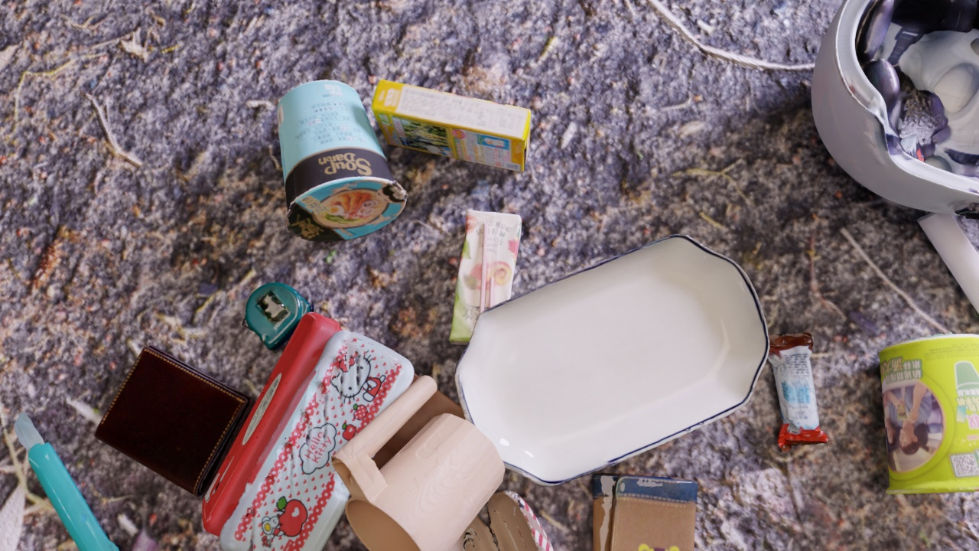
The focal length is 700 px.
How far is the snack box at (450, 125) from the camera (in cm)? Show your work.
Edges: (371, 107), (529, 140)
Physical size ≈ 14.9 cm
Apparent size = √((529 - 371)² + (140 - 107)²) = 161 px
Depth = focal length · physical size / apparent size = 700 · 14.9 / 161 = 64.8 cm
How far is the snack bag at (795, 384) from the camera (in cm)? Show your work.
Edges: (786, 334), (803, 444)
Physical size ≈ 9.9 cm
Apparent size = √((803 - 786)² + (444 - 334)²) = 111 px
Depth = focal length · physical size / apparent size = 700 · 9.9 / 111 = 62.4 cm
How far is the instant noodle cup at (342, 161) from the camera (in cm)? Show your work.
Edges: (335, 80), (335, 241)
Physical size ≈ 14.8 cm
Apparent size = 241 - 80 = 161 px
Depth = focal length · physical size / apparent size = 700 · 14.8 / 161 = 64.3 cm
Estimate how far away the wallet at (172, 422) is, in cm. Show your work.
Edges: (120, 388), (227, 449)
Physical size ≈ 11.2 cm
Apparent size = √((227 - 120)² + (449 - 388)²) = 123 px
Depth = focal length · physical size / apparent size = 700 · 11.2 / 123 = 63.7 cm
